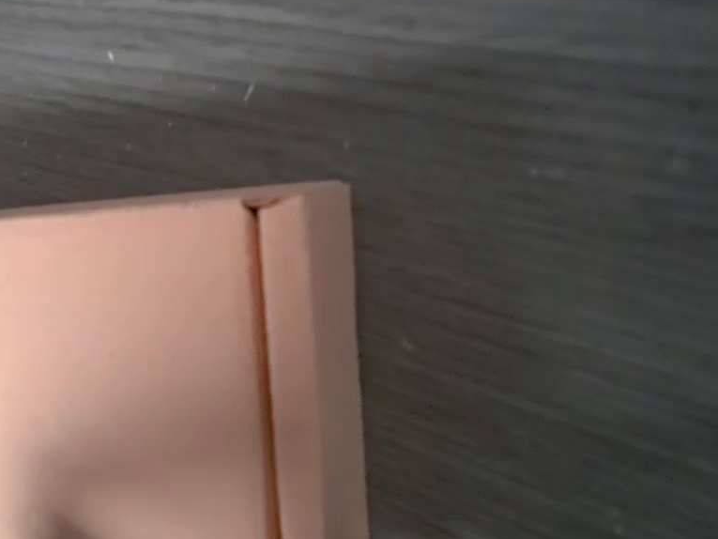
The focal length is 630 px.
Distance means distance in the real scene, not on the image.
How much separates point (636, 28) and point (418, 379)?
0.062m

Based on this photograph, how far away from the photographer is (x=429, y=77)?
117mm

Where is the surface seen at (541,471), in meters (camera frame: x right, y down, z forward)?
(0.028, 0.031, 0.122)

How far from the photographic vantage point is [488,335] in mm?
121

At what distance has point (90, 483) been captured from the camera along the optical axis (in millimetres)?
95

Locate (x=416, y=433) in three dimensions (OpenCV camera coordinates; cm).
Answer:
(0.8, 2.8, 12.6)

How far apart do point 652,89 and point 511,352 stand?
0.141ft

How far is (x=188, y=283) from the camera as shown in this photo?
8.7cm

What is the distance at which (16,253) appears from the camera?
9.2 cm

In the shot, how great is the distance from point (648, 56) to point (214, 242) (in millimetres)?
70

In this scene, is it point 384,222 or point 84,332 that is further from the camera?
point 384,222

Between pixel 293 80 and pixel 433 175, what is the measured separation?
0.030 m

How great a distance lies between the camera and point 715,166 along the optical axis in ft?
0.367

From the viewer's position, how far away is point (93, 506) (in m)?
0.095

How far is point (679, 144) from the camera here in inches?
4.41

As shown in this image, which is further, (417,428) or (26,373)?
(417,428)

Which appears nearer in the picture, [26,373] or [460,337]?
[26,373]

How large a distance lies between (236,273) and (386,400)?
0.165 feet

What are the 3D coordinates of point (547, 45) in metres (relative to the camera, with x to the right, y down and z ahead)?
(0.027, -0.033, 0.113)

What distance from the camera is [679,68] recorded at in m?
0.111

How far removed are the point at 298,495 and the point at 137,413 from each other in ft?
0.084
